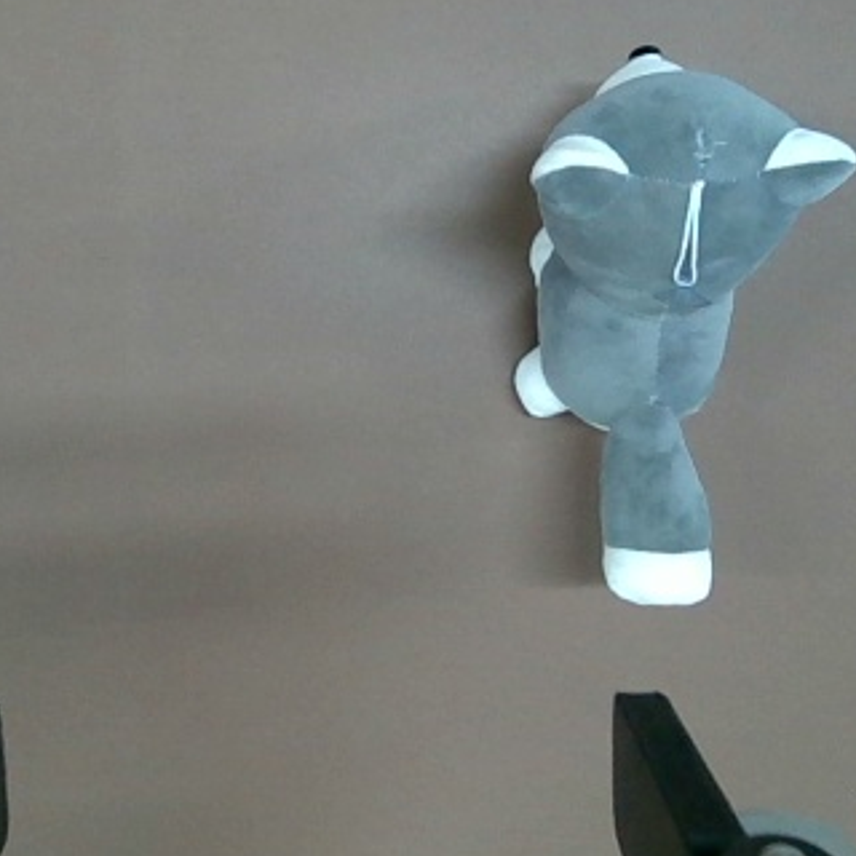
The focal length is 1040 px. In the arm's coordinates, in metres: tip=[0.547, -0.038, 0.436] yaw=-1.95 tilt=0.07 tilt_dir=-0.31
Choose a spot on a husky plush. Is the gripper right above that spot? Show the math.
Husky plush: pixel (672, 314)
Where the gripper would land: (356, 401)
Error right in the image: about 0.154 m
Error up in the image: about 0.052 m
Image right, in the arm's axes = (cos(yaw), sin(yaw)) = (cos(-1.95), sin(-1.95)) = (-0.370, -0.929)
Image up, in the arm's axes = (-sin(yaw), cos(yaw)) = (0.929, -0.370)
Move = error right * image right + error up * image up = 0.154 * (-0.370, -0.929) + 0.052 * (0.929, -0.370) = (-0.009, -0.162) m
Goal = tip + move = (0.547, -0.038) + (-0.009, -0.162) = (0.538, -0.200) m
Length of the move = sqrt((-0.009)^2 + (-0.162)^2) = 0.162 m
Lined up (within 0.02 m)? 0.162 >= 0.02, so no
